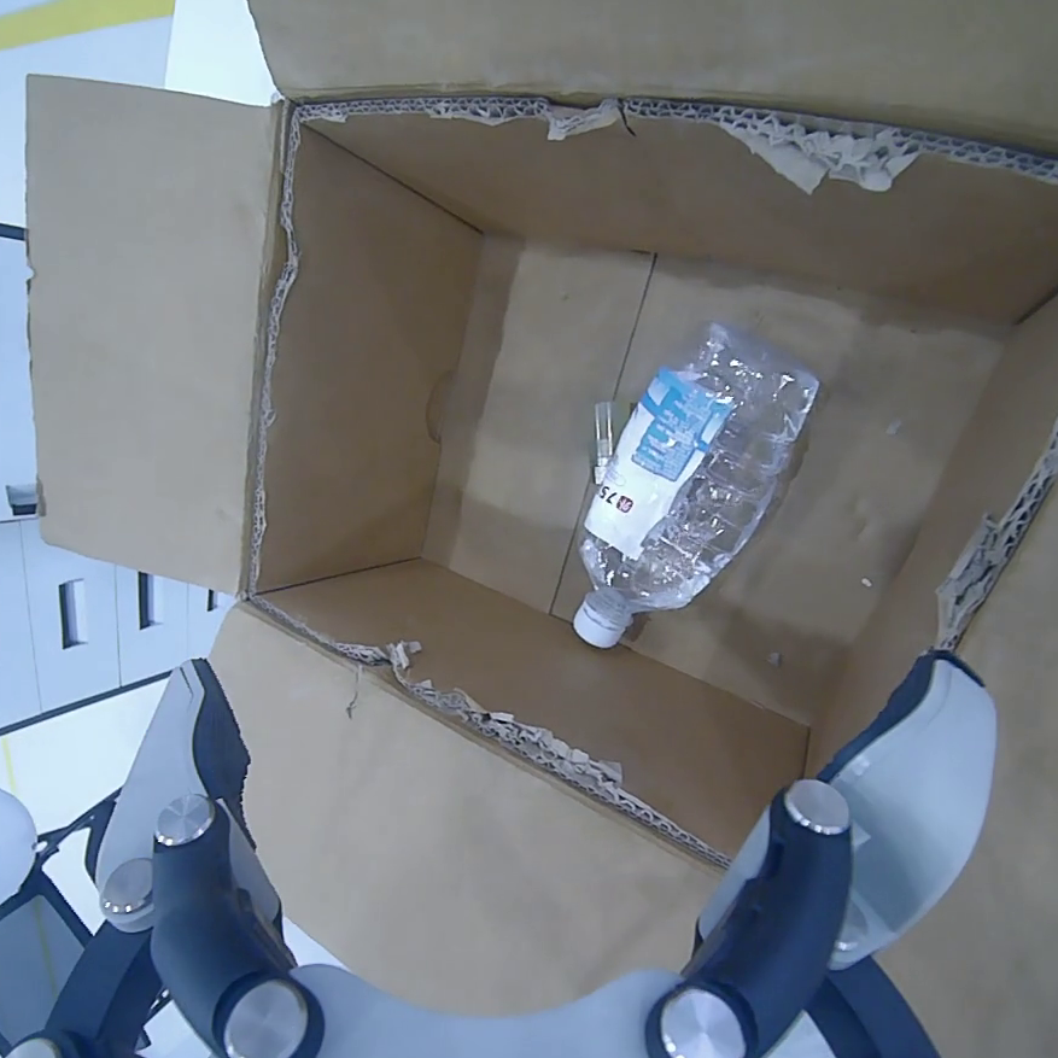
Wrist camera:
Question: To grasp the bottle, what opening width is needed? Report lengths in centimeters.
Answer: 8.5 cm

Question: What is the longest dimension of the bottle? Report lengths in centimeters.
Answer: 18.8 cm

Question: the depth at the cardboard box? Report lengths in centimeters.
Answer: 29.9 cm

